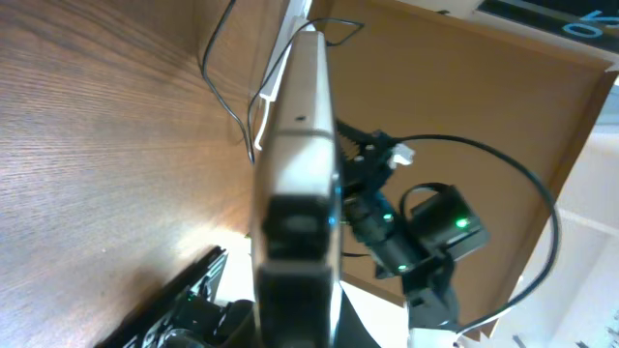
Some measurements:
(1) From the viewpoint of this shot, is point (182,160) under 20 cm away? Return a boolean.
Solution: false
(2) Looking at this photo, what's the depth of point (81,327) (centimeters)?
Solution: 31.6 cm
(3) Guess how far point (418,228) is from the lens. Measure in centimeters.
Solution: 35.2 cm
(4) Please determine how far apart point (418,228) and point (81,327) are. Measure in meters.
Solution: 0.368 m
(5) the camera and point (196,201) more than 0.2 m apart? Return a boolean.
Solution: true
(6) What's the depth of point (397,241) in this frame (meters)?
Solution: 0.358 m
